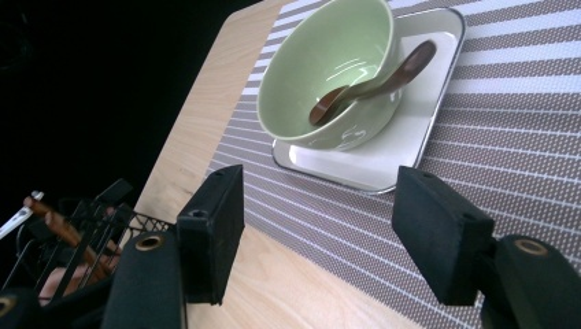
**Distance from the surface at (377, 89) to the surface at (159, 177)?
(a) 0.223 m
(b) 0.457 m
(c) 0.109 m**
b

**Distance from the surface at (204, 315) to the surface at (500, 32)?
(a) 0.354 m
(b) 0.079 m
(c) 0.167 m**
a

**Distance from the surface at (414, 108) to the surface at (189, 156)?
(a) 0.356 m
(b) 0.640 m
(c) 1.148 m
(d) 2.061 m**
a

